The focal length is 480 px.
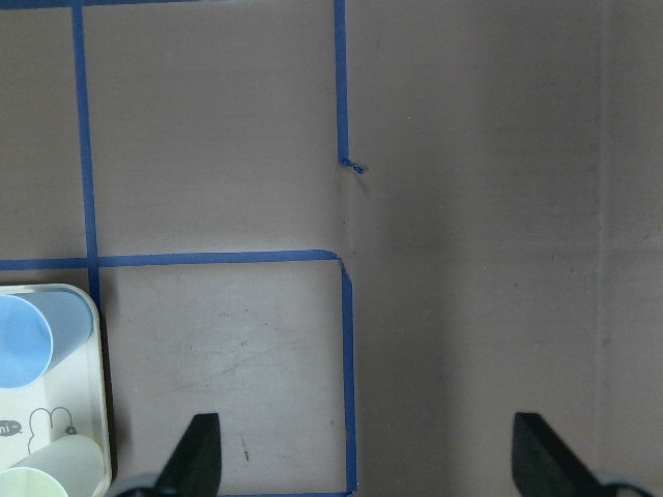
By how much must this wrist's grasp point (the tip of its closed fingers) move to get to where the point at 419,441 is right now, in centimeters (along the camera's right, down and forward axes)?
(7.0, 12.8, 30.5)

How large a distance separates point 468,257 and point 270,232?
0.19m

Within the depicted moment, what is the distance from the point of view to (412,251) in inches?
17.77

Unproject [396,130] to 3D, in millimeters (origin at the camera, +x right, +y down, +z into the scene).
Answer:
(57, -110, 443)

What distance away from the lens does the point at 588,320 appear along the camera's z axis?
45.5cm

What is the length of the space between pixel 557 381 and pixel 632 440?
0.312 ft

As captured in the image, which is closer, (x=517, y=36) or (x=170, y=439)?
(x=517, y=36)

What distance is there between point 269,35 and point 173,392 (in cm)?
34.8

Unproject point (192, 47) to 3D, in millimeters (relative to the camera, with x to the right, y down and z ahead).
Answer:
(-130, -186, 439)

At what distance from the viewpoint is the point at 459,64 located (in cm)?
43.8

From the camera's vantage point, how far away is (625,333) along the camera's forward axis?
0.46m

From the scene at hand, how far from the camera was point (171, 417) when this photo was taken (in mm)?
465

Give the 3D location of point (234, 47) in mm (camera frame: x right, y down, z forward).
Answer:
(-91, -186, 439)

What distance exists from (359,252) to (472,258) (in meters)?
0.11

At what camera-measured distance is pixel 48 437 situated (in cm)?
46.7

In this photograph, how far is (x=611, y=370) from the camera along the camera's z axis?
458mm

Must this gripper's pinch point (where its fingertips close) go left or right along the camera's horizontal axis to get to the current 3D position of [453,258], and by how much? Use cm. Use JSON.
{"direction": "right", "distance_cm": 9.9}

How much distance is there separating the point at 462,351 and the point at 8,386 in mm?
390

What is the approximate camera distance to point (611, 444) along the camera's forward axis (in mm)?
464

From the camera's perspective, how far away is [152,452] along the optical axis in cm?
46.8

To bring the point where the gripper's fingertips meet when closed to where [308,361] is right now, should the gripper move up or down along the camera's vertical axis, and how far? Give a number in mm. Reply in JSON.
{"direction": "down", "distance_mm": 49}

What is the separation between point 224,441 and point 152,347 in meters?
0.12

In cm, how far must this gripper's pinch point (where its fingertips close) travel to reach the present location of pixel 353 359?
30.3

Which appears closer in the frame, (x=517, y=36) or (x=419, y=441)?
(x=517, y=36)
